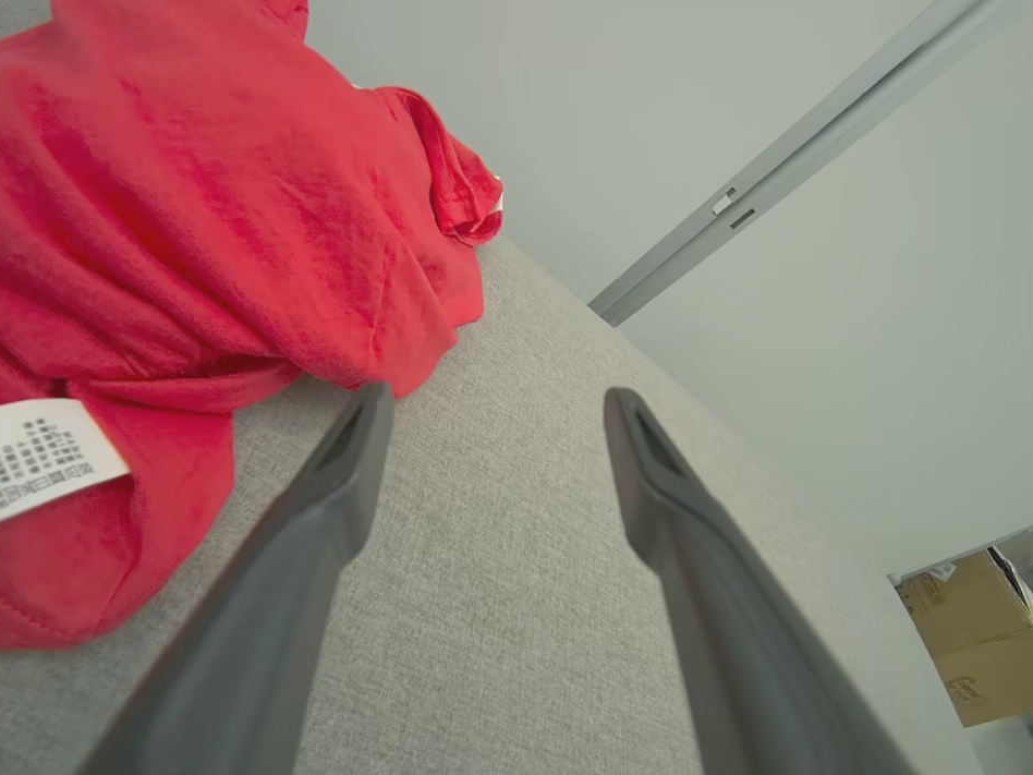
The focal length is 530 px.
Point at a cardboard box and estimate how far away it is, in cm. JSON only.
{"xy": [993, 637], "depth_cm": 97.2}
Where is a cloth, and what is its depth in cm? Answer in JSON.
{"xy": [110, 240], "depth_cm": 13.0}
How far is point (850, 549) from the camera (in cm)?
57.0
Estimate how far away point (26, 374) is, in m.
0.13
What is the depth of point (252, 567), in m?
0.07
